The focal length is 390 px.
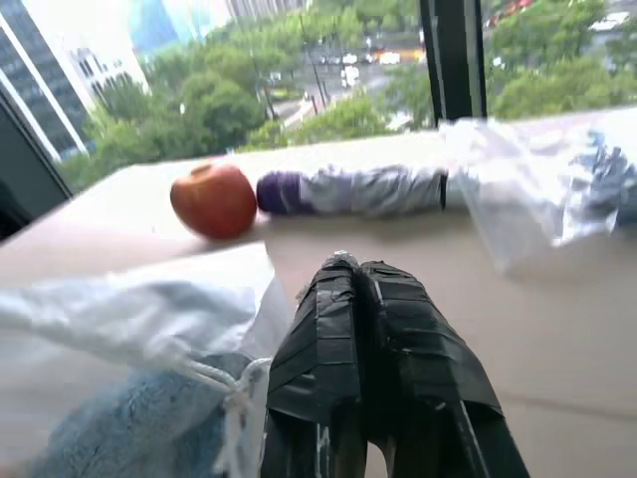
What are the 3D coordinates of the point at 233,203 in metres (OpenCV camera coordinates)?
(-0.082, -0.039, 0.416)

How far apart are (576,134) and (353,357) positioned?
38.2 cm

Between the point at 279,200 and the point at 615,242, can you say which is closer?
the point at 615,242

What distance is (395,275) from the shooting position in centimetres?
8.6

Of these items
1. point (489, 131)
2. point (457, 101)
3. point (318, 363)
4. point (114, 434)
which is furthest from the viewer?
point (457, 101)

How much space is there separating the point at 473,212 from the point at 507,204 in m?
0.027

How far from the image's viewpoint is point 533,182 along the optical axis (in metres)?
0.313

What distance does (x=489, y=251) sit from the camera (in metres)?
0.299

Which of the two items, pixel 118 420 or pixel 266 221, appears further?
pixel 266 221

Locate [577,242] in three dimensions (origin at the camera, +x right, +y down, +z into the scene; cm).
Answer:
(18.9, 0.1, 27.8)

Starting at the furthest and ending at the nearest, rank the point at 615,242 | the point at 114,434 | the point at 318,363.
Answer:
the point at 615,242 > the point at 114,434 > the point at 318,363

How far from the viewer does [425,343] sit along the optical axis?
64 millimetres

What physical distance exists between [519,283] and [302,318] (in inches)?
9.47

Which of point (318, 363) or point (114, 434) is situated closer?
point (318, 363)

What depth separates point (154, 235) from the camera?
516 mm

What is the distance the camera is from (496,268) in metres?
0.283

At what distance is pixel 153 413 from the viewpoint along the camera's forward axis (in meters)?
0.164

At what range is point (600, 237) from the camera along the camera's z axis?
275mm

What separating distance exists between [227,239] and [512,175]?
0.290 metres

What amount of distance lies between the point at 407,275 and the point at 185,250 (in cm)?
41.1

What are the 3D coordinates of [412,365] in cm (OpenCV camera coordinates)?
(1.5, 1.9, 6.0)

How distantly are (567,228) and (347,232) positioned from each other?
18.2 centimetres

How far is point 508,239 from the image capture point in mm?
302
